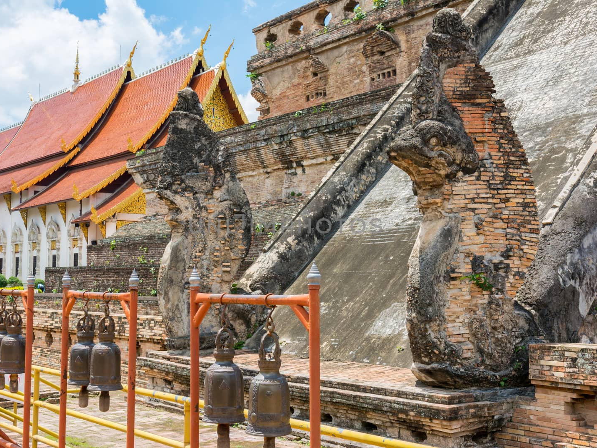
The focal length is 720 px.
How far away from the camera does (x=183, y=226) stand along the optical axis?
7.57 meters

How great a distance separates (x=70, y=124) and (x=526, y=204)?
24248 millimetres

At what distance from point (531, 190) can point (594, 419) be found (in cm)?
166

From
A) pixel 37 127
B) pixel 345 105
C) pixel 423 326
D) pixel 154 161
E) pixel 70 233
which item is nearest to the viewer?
pixel 423 326

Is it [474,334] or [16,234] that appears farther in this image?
[16,234]

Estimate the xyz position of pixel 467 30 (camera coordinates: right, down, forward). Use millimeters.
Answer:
(1309, -1494, 5606)

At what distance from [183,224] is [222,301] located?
385 cm

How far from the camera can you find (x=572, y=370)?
4.50 meters

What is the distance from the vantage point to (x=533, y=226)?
207 inches

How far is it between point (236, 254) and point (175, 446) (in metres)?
3.35

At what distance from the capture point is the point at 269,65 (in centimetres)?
1672

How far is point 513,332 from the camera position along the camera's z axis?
5027 millimetres

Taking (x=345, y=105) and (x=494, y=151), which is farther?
(x=345, y=105)

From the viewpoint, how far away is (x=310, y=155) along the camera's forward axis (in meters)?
11.6

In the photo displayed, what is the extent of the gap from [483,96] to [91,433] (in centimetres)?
461

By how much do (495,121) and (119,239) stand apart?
10.8 m

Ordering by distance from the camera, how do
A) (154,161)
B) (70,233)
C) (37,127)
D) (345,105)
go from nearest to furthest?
(345,105)
(154,161)
(70,233)
(37,127)

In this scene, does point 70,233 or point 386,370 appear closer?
point 386,370

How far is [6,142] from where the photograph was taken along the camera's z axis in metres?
32.7

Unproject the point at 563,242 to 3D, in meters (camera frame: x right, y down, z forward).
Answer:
(2.00, 0.14, 5.50)

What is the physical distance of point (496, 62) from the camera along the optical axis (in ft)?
30.8

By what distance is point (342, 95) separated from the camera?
15.2 metres

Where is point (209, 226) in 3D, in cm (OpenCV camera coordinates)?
(-95, 2, 767)
